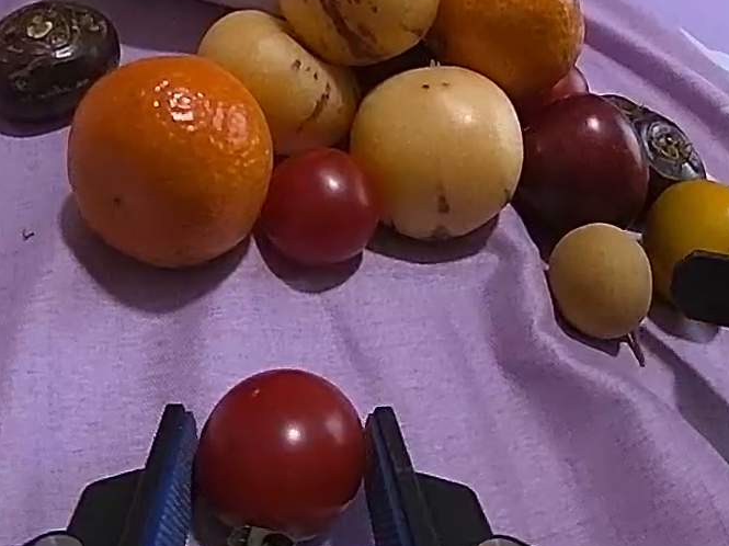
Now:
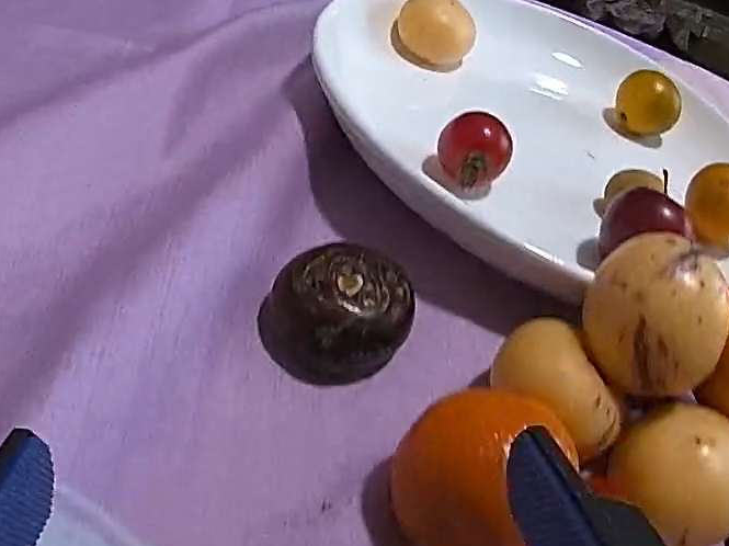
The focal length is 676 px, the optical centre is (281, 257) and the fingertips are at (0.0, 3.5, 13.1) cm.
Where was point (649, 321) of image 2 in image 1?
out of view
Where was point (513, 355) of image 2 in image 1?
[205, 47]
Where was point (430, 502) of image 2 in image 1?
[97, 185]
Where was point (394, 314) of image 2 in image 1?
[91, 50]
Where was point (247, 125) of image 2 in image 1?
out of view
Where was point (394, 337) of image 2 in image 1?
[92, 70]
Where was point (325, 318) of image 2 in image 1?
[15, 64]
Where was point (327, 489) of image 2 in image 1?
[30, 219]
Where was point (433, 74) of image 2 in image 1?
out of view
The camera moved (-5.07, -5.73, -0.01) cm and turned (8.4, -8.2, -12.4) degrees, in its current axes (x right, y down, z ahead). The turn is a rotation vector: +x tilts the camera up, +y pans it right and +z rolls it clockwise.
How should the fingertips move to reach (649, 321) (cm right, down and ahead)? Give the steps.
Same point in image 1: out of view, so can't triangulate
Depth by eye: about 15.7 cm
Right of the camera: about 9.6 cm
Down from the camera: about 1.7 cm
Offset = (right, down, depth) - fingertips = (9.6, 1.7, 15.7) - (0.0, 3.5, 13.1) = (9.6, -1.8, 2.6) cm
Is that point where the fingertips would close? no
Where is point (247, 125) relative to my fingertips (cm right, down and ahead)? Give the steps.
Same point in image 1: out of view, so can't triangulate
Depth by eye: about 27.3 cm
Right of the camera = (x - centre x) * depth / focal length = (247 - 281) * 27.3 / 676 = -1.4 cm
Down from the camera = (y - centre y) * depth / focal length = (125 - 257) * 27.3 / 676 = -5.3 cm
Offset = (right, down, depth) - fingertips = (-1.4, -5.3, 27.3) - (0.0, 3.5, 13.1) = (-1.4, -8.8, 14.2) cm
Is that point where the fingertips would close? no
